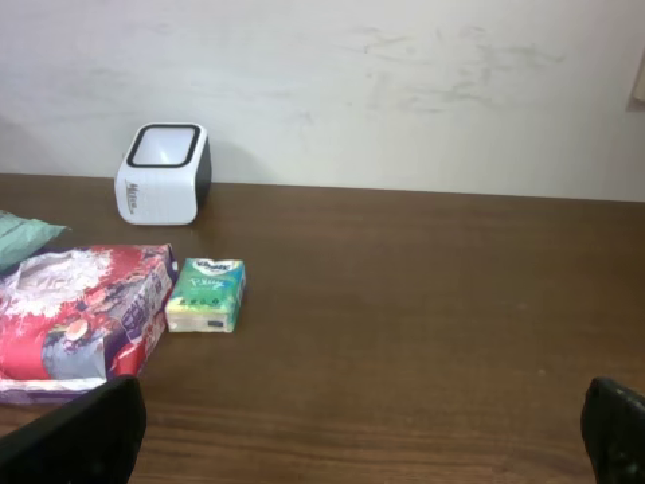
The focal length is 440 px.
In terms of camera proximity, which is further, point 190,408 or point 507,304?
point 507,304

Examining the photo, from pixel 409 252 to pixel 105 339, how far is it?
308 millimetres

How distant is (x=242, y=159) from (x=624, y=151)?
53.9 centimetres

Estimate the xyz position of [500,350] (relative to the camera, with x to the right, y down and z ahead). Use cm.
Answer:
(14.5, 8.8, 34.4)

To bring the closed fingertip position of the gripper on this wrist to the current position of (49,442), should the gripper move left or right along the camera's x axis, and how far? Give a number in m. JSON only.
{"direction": "left", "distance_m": 0.051}

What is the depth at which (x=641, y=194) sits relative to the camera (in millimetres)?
599

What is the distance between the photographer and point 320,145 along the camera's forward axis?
614mm

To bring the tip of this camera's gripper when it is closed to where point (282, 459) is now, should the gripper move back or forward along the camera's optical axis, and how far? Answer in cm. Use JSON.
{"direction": "forward", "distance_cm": 17.3}

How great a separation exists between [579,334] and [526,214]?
0.242 m

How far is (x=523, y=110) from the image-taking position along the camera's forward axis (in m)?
0.560

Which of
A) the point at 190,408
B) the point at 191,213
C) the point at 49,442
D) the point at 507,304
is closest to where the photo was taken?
the point at 49,442

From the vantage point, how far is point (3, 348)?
0.924ft

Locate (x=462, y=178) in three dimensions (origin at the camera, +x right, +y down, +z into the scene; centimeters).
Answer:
(20.4, -9.2, 61.6)

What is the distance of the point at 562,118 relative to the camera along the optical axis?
56.0cm

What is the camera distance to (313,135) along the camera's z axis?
608 mm

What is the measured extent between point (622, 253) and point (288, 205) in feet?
1.356

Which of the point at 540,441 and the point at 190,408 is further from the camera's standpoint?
the point at 190,408

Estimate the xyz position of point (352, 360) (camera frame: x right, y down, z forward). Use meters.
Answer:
(0.024, 0.092, 0.337)

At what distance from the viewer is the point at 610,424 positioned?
3.15 inches

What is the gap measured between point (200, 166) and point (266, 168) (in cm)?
11.8

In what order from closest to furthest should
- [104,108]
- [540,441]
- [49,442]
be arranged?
[49,442] < [540,441] < [104,108]

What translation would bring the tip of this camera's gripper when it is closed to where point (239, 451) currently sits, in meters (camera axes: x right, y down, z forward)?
(-0.058, 0.094, 0.178)

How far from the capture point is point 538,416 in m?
0.287

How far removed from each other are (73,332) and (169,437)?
89 millimetres

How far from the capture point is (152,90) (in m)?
0.601

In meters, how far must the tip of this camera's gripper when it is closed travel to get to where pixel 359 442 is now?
0.203

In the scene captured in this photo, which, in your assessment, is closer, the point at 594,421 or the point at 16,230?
the point at 594,421
